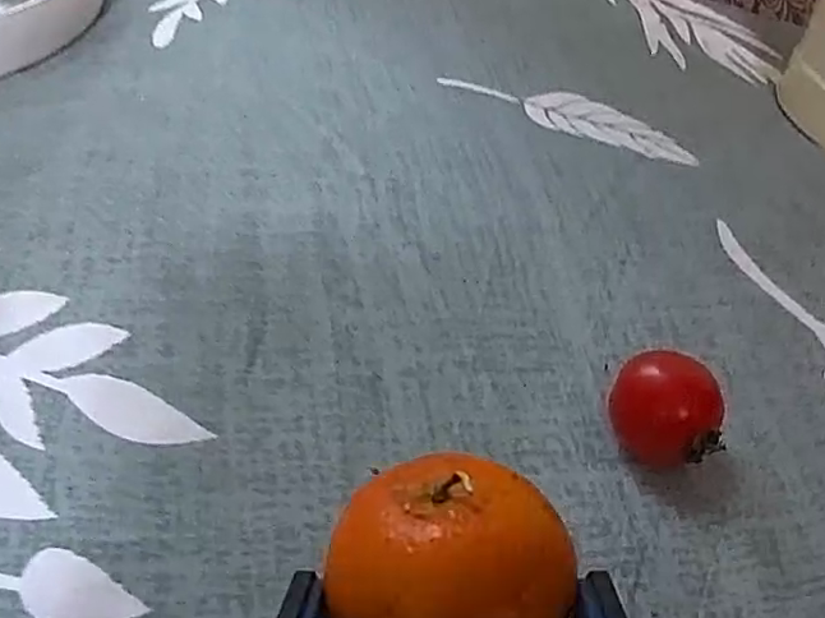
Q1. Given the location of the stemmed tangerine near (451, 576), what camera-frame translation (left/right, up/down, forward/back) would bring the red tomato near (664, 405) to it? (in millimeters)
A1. 52 mm left, 23 mm down and 80 mm back

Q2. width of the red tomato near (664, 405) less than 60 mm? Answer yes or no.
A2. yes

